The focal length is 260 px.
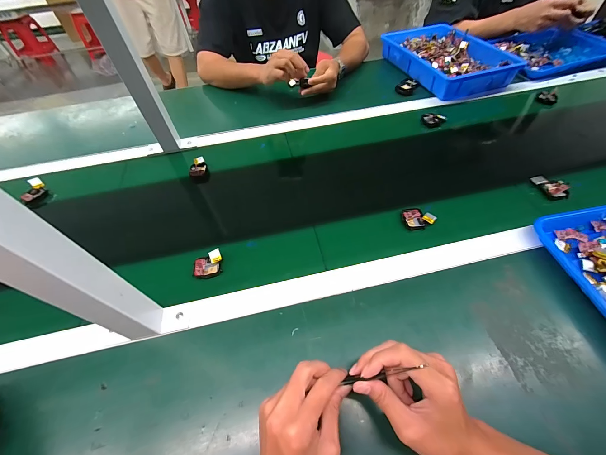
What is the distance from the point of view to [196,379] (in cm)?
34.3

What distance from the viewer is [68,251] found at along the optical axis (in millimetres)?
251

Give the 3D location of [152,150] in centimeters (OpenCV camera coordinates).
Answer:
(-36.5, -18.5, 64.1)

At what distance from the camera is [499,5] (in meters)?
0.952

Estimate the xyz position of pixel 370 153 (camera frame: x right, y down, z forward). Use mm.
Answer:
(154, -167, 596)

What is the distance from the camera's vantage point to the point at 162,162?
0.651m

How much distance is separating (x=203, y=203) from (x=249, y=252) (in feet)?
1.421

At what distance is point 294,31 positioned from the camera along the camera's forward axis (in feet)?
2.858

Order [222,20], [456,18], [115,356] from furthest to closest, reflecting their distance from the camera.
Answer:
[456,18] → [222,20] → [115,356]

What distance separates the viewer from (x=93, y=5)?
0.414m

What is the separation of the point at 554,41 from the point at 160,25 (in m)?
1.939

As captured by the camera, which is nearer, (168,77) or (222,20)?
(222,20)

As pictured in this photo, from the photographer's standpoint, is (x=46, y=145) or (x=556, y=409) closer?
(x=556, y=409)

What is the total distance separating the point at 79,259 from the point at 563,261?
627 mm

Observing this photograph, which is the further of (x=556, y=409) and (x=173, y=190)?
(x=173, y=190)

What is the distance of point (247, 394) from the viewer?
13.07 inches

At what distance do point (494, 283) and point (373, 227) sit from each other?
0.659 feet

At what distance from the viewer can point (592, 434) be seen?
11.48 inches

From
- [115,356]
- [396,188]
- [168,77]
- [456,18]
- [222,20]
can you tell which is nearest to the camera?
[115,356]

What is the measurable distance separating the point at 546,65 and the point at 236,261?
103.9cm

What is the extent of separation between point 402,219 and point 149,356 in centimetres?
45.1

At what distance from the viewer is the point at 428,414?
9.49 inches

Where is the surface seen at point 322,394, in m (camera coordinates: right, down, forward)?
(0.019, 0.163, 0.257)
